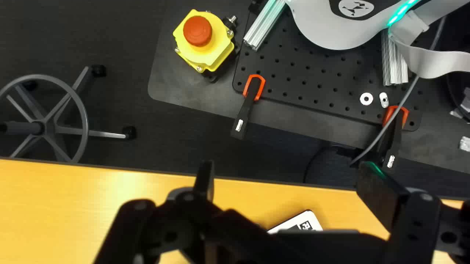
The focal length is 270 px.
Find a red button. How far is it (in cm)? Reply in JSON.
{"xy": [198, 31], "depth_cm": 35.2}
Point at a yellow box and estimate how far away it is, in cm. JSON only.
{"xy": [214, 44], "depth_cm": 37.9}
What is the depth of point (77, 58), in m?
1.552
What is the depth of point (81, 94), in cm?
154.9
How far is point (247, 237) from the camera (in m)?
0.085
